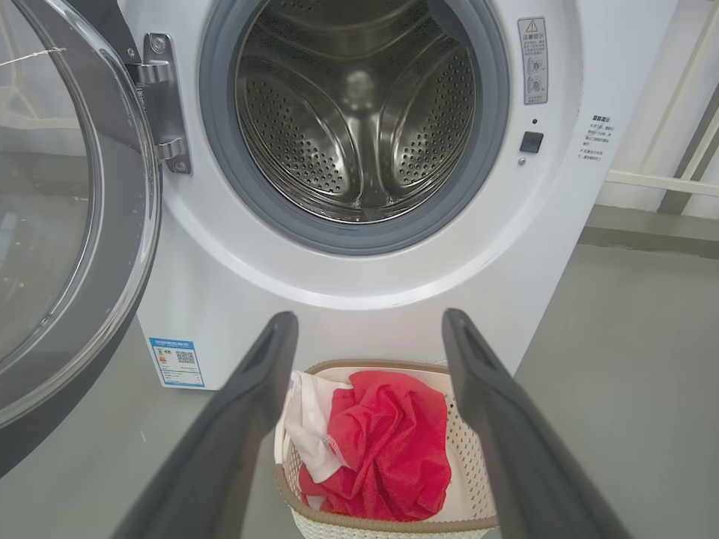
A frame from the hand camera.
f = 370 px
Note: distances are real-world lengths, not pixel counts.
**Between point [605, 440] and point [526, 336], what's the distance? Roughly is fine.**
About 0.30 m, straight-line.

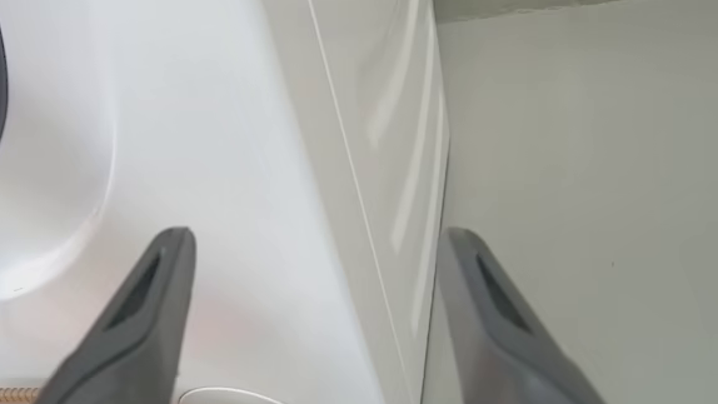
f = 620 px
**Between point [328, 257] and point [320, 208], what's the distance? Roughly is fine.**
About 0.03 m, straight-line.

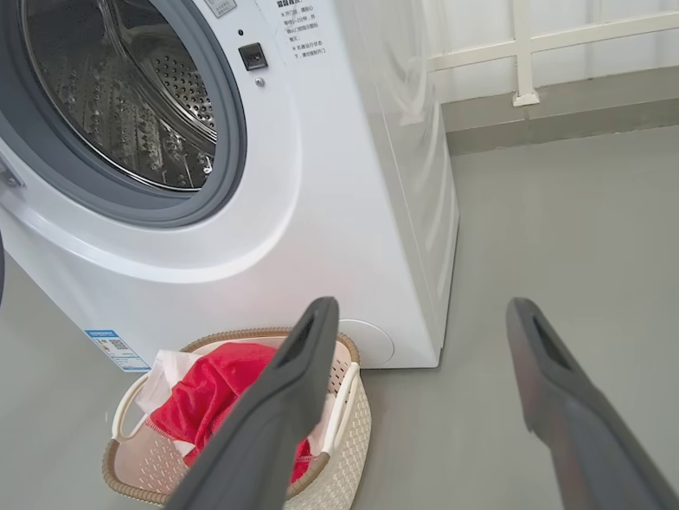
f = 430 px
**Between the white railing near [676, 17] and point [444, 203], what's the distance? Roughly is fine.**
About 0.94 m, straight-line.

